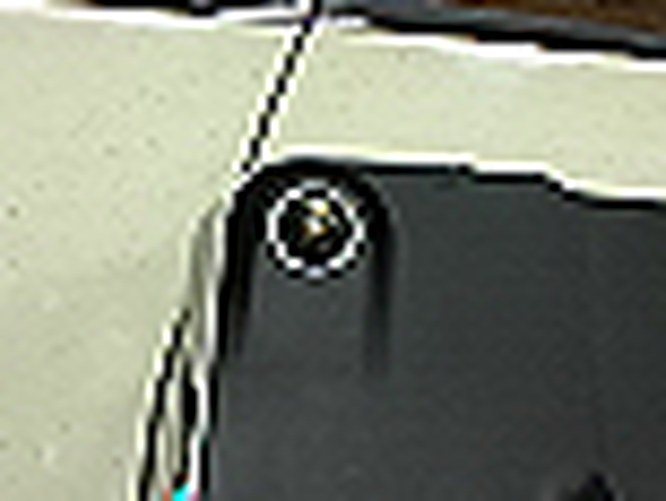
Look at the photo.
point (x=618, y=4) depth value ... 0.905 metres.
point (x=635, y=349)/point (x=194, y=12) farther from lens ... Point (x=194, y=12).
distance from point (x=635, y=349) to point (x=505, y=194) ... 0.136 metres.
point (x=384, y=38) vs point (x=505, y=194) farther ... Point (x=384, y=38).
point (x=618, y=4) / point (x=454, y=315) distance ... 0.612 metres.
point (x=384, y=38) ↔ point (x=194, y=12) distance ... 0.204 metres.
depth reading for point (x=609, y=436) ... 0.479 metres.
point (x=454, y=315) observed depth ... 0.465 metres.
